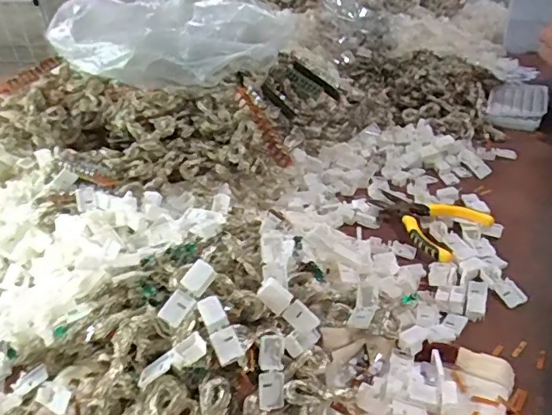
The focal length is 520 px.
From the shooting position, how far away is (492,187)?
2.364 feet

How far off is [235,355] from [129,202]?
10.02 inches

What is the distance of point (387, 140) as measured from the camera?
2.650 ft

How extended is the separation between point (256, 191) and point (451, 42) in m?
0.724

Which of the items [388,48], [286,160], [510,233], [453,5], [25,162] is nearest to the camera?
[510,233]

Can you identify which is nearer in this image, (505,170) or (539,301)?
(539,301)

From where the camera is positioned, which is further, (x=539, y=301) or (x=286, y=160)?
(x=286, y=160)

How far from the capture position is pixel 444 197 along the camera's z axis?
68.7 centimetres

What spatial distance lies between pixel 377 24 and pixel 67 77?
56.3 centimetres

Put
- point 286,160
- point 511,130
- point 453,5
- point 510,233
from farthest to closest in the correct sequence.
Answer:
point 453,5
point 511,130
point 286,160
point 510,233

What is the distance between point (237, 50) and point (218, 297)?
393mm

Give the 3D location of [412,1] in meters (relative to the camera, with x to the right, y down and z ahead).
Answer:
(0.329, -0.497, 1.253)

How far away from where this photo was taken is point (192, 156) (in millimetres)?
687

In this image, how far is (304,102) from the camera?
858 mm

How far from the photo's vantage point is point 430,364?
0.458 m

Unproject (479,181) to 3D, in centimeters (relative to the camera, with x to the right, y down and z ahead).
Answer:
(28.9, -3.6, 73.5)

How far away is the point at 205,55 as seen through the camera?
2.268ft

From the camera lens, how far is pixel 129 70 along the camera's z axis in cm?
71.2

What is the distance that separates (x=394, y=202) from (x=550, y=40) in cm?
37.5

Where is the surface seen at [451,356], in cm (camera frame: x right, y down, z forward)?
(15.3, 13.0, 45.6)

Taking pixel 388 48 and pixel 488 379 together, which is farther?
pixel 388 48

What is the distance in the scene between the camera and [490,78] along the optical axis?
37.72 inches

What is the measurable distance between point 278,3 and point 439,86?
0.548 metres
